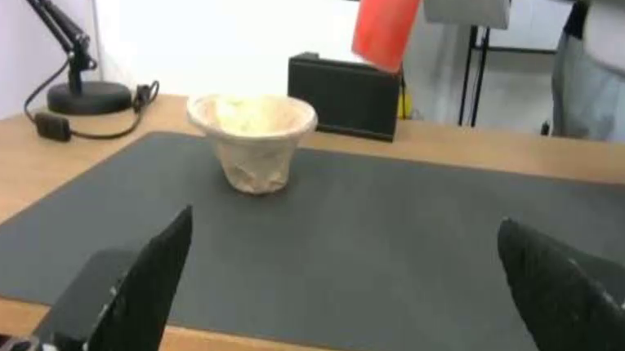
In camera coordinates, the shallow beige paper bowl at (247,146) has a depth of 41.4 centimeters.
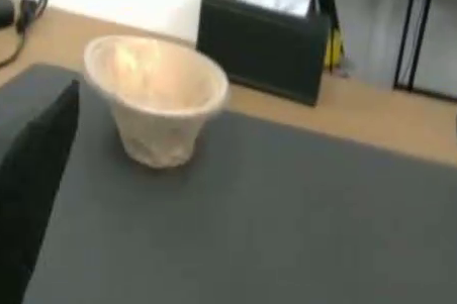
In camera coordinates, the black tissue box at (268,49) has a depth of 74.9 centimeters.
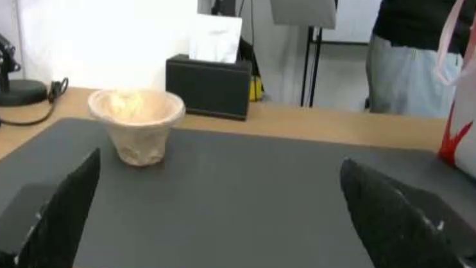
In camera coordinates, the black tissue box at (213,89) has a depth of 72.6 centimeters.
